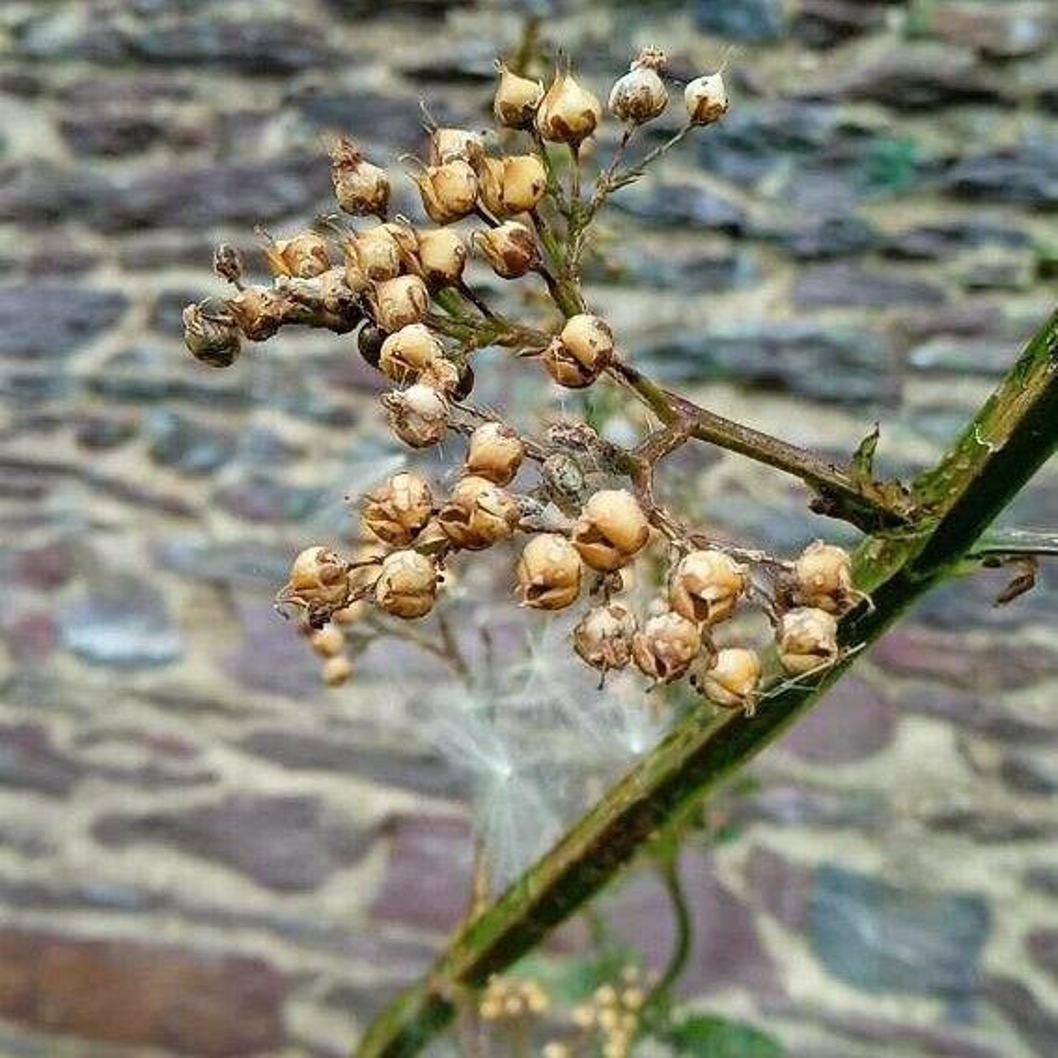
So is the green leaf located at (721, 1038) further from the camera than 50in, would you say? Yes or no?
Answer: No.
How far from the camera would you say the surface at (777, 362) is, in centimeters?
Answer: About 99.6cm.
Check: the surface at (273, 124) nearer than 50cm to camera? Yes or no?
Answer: No.
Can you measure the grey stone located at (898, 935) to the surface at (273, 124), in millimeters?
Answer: About 499mm.
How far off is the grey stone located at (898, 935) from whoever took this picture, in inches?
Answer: About 39.2in.
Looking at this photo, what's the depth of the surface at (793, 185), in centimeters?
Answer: About 99.1cm.
